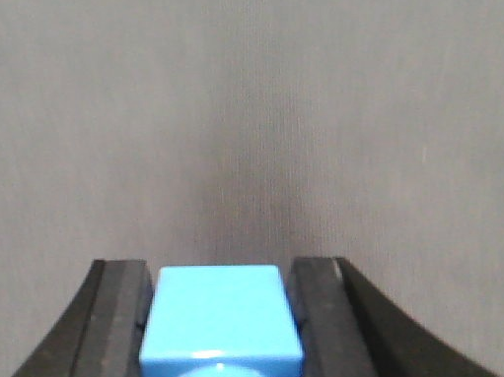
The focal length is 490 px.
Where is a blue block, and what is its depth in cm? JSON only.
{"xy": [217, 317], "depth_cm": 9.1}
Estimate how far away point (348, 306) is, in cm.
9.3
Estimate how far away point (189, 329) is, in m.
0.09
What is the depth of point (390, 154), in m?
0.34
